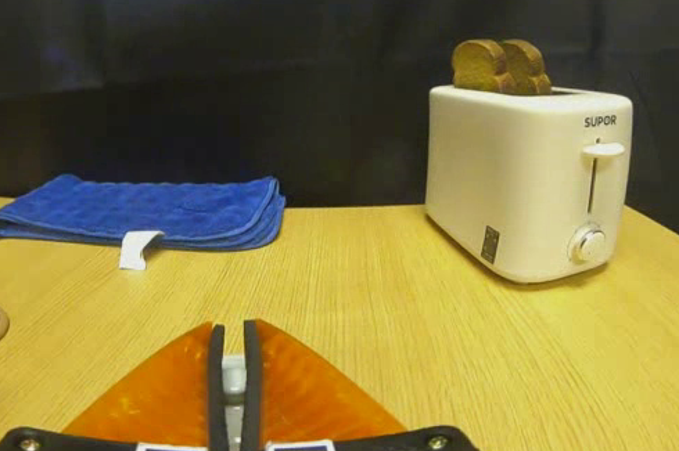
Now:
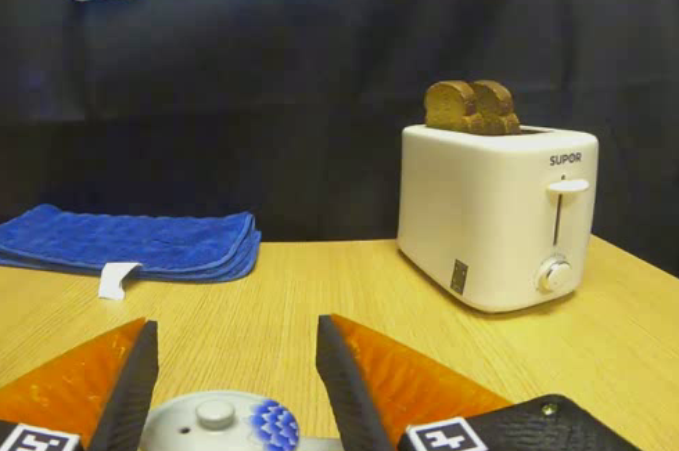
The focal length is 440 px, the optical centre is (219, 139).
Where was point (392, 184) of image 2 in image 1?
[420, 148]
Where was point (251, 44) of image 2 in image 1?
[272, 6]
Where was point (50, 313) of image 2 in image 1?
[70, 286]
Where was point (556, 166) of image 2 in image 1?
[591, 128]
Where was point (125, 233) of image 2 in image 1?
[146, 201]
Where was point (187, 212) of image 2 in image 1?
[210, 179]
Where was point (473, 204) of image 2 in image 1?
[505, 167]
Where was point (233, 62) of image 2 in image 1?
[254, 25]
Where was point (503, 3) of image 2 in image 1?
out of view
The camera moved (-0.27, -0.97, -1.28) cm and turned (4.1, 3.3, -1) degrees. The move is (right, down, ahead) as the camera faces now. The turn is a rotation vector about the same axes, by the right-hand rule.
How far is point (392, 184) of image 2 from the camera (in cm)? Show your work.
Same point in image 1: (420, 148)
Lens distortion: too large to triangulate
Estimated depth ≈ 52.4 cm
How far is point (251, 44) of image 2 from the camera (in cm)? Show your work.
Same point in image 1: (272, 6)
Lens distortion: too large to triangulate
Estimated depth ≈ 51.5 cm
